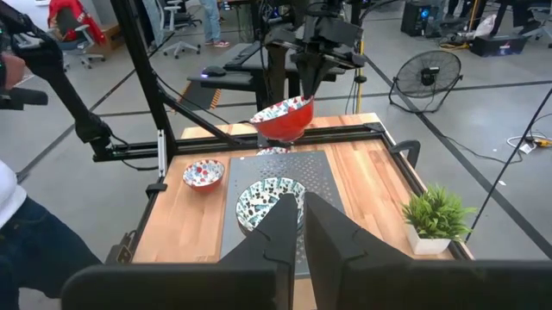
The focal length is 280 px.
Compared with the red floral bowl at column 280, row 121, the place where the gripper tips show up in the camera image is lower.
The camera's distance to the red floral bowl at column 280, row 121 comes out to 511 mm.
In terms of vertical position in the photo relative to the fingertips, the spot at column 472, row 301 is further down.
